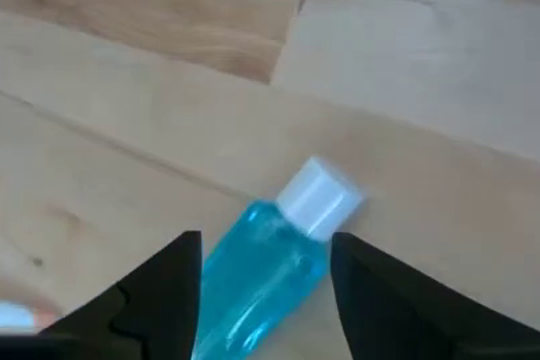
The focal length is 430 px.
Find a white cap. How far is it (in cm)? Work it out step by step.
Location: (319, 200)
Edges: (293, 177), (345, 222)
Apparent size = sqrt((345 - 293)^2 + (222 - 177)^2) = 69 px
True size: about 2.2 cm
Depth = focal length * true size / apparent size = 430 * 2.2 / 69 = 13.7 cm
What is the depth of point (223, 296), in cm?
15.6
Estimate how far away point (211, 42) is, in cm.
17.8
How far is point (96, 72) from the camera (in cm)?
20.8
